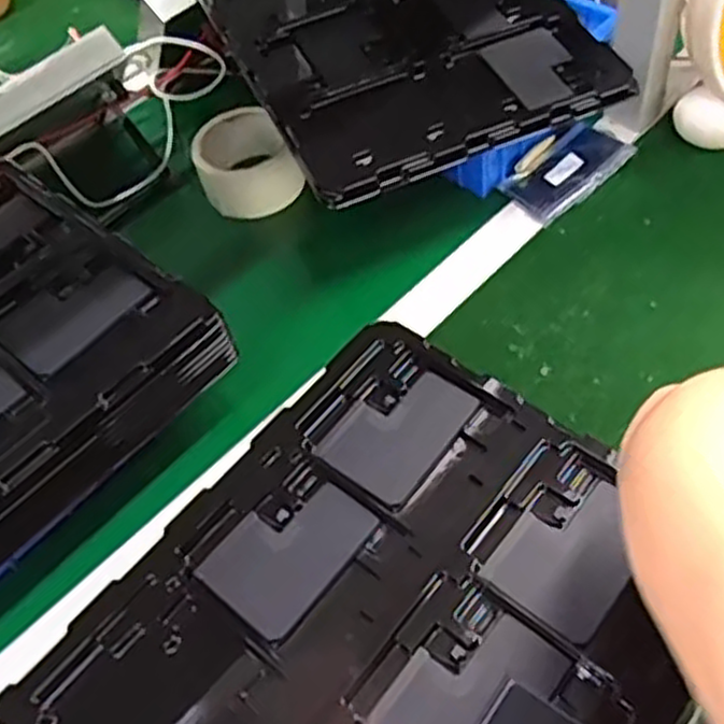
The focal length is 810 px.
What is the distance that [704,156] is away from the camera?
0.695 metres

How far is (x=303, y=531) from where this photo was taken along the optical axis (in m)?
0.478

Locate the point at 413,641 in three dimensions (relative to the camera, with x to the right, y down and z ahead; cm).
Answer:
(2.8, 14.7, 43.0)

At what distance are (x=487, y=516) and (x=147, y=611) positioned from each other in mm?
198

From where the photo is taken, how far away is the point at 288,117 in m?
0.638

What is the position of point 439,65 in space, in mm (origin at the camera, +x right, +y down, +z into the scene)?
(65, -248, 661)

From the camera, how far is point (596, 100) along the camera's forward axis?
632 mm

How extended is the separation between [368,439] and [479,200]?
0.294 metres

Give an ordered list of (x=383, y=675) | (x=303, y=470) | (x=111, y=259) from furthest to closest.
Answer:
(x=111, y=259) → (x=303, y=470) → (x=383, y=675)

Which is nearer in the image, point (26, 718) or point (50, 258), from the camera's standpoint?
point (26, 718)

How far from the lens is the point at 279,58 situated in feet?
2.249

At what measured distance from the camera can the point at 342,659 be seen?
16.86 inches

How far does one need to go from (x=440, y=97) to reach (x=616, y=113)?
0.627ft

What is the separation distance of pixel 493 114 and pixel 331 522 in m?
0.347

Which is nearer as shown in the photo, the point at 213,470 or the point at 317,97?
the point at 213,470

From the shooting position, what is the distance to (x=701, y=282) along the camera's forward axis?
62.2 centimetres

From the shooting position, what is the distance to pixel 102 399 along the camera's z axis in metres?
0.491

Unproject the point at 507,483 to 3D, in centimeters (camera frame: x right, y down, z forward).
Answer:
(8.6, 7.1, 47.3)

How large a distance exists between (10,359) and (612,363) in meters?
0.414

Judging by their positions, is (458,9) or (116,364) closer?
(116,364)

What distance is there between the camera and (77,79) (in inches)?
28.23

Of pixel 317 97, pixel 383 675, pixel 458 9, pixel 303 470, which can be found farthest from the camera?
pixel 458 9

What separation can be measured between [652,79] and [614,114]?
4.6 centimetres
